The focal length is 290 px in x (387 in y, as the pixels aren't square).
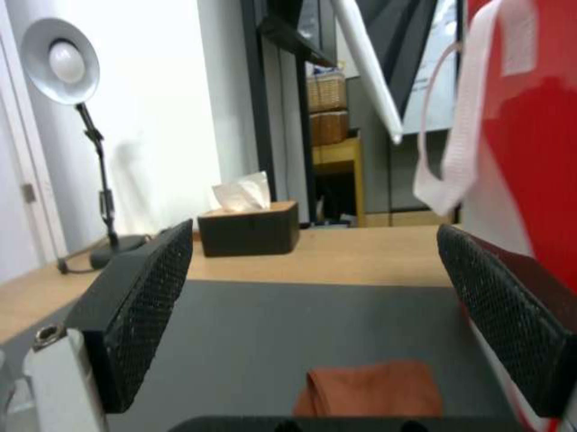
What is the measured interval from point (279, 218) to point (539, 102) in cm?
56.2

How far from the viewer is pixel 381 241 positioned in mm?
683

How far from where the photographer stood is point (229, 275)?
2.111 ft

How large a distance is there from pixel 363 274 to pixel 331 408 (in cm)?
31.5

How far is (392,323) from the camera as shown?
42.4cm

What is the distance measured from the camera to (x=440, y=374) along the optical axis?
33.1cm

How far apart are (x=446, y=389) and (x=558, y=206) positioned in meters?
0.198

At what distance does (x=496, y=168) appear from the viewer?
0.233 m

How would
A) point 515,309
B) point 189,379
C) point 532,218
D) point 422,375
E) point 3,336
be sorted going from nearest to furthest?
point 515,309, point 532,218, point 422,375, point 189,379, point 3,336

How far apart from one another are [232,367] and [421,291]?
310mm

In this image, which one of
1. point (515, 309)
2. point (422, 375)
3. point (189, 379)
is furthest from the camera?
point (189, 379)

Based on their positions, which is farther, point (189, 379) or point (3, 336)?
point (3, 336)

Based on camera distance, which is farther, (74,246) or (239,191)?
(74,246)

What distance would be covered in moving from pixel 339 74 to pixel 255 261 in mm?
1709

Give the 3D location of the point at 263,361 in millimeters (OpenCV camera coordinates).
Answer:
(-35, 147, 396)

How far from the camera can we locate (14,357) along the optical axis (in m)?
0.482

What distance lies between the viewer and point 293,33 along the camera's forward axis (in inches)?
34.38

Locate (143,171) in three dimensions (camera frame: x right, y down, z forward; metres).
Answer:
(-0.487, -0.113, 0.973)

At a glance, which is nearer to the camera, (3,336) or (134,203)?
(3,336)

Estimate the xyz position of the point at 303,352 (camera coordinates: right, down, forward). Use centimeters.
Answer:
(2.0, 14.0, 40.1)

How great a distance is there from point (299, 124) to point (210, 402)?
1017mm

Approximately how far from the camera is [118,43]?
0.904m

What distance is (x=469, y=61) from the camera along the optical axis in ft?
0.636
